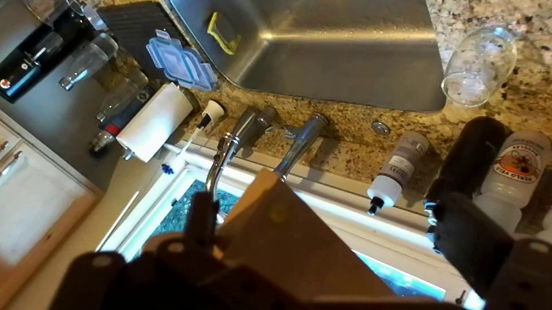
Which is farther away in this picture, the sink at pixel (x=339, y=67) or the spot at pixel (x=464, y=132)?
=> It's the sink at pixel (x=339, y=67).
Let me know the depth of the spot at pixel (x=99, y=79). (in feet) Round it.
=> 6 ft from the camera.
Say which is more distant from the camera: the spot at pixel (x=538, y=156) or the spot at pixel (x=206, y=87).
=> The spot at pixel (x=206, y=87) sits farther back.
